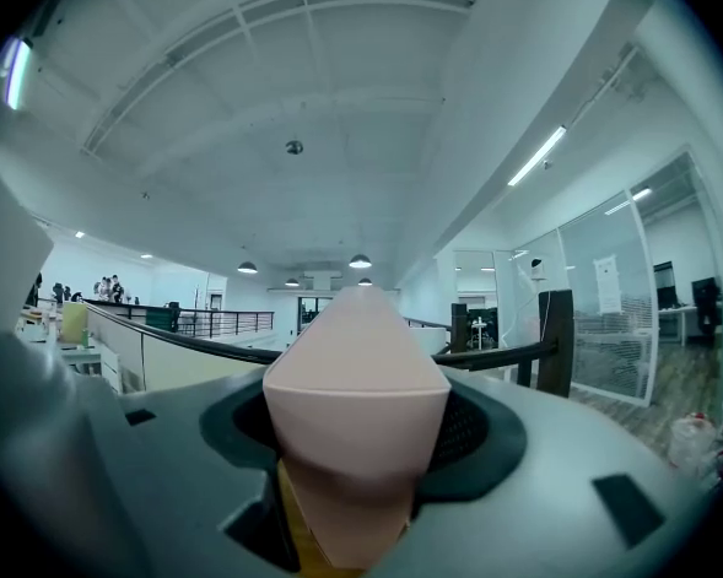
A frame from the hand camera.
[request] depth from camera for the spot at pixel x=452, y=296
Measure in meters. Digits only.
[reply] 3.13
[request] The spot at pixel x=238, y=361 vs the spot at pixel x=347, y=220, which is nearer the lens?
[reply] spot at pixel x=238, y=361
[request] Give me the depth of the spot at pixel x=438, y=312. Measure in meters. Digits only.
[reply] 3.26
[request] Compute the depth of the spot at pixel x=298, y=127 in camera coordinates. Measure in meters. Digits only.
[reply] 1.92
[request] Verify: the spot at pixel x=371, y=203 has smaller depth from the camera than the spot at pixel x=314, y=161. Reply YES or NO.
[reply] NO
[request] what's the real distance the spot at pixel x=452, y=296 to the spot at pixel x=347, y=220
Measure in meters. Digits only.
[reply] 3.07
